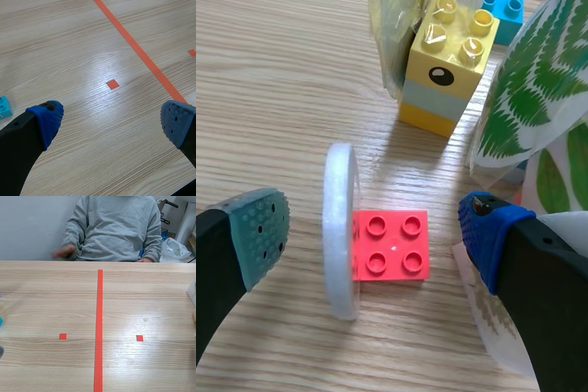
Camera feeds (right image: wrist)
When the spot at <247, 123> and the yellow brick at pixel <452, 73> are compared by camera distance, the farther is the spot at <247, 123>.
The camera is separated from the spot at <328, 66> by 7.7 in.
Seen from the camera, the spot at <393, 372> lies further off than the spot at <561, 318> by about 2.9 in.
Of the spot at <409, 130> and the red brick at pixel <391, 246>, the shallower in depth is the red brick at pixel <391, 246>.
